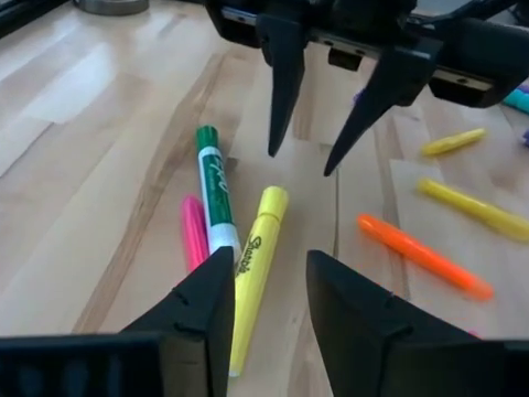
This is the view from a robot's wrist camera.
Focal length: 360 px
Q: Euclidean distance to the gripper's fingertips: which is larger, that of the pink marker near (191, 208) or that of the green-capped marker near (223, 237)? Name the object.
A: pink marker
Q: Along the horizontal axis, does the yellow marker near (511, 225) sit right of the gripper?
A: yes
